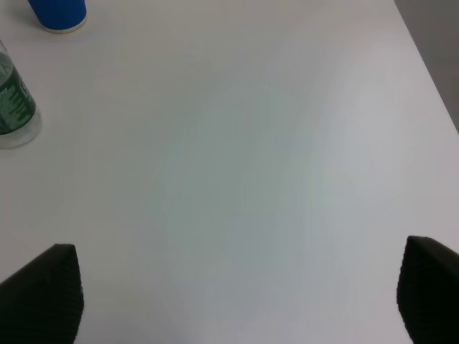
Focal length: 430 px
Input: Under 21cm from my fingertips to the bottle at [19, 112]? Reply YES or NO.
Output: NO.
